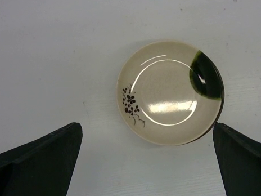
* **width of the cream plate at 169,93 in scene:** 151 millimetres.
